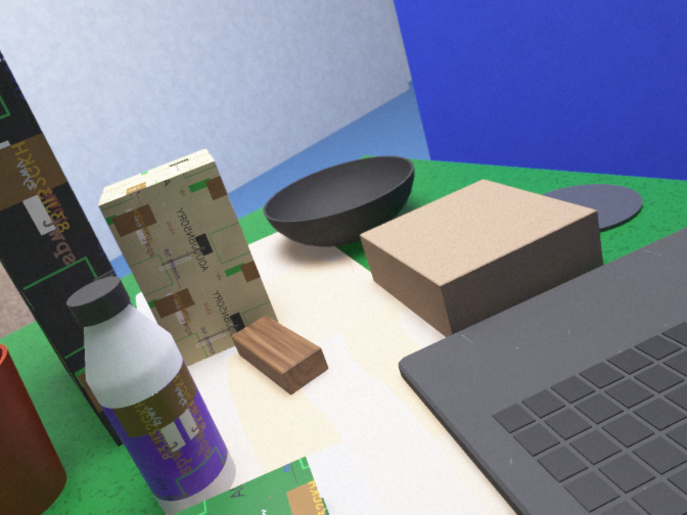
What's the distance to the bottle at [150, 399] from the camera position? 28.9 centimeters
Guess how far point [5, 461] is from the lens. 33.4 centimeters
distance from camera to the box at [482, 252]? 40.5 centimeters
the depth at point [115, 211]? 41.5 centimeters
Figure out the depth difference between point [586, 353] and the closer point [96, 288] 5.4 centimeters
